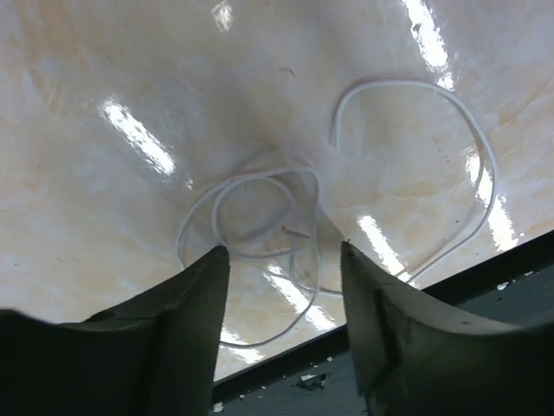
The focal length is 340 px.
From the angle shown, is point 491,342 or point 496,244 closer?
point 491,342

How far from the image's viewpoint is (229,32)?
10.3 centimetres

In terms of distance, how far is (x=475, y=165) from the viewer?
132mm

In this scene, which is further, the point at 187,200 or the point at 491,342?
the point at 187,200

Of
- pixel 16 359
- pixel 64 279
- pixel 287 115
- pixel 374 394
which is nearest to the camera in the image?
pixel 16 359

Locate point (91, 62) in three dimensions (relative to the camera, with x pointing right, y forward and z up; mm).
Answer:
(-60, 106, 46)

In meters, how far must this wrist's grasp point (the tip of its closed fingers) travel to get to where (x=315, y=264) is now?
0.018

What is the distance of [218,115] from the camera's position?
0.117 metres

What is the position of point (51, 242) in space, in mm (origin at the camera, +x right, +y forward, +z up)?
(-98, 143, -14)

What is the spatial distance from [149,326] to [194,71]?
0.264 feet

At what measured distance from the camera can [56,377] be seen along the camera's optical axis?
1.72 inches

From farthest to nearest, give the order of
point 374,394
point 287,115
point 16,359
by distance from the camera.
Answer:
point 287,115 → point 374,394 → point 16,359

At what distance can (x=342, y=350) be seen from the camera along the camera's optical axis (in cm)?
19.3

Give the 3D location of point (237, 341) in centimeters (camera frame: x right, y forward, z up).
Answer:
(-2.4, 18.5, -7.3)

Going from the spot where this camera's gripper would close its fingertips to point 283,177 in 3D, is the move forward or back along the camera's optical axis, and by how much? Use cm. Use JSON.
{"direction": "back", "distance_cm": 1.8}

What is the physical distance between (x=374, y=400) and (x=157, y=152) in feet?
0.350

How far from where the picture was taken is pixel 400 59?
0.110 m

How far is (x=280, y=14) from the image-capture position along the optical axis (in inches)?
3.98

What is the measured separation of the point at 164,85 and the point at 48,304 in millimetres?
127

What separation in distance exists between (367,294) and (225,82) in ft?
0.264

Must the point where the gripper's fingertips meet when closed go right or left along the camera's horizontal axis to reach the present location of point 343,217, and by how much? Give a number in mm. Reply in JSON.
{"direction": "right", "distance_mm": 25}

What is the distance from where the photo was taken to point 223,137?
0.399 feet

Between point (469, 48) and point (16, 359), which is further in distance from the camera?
point (469, 48)

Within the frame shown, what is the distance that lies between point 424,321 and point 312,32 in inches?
3.45

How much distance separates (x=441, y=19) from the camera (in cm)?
10.4

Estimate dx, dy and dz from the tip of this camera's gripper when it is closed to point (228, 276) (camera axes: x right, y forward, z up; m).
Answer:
(-0.024, 0.003, -0.011)
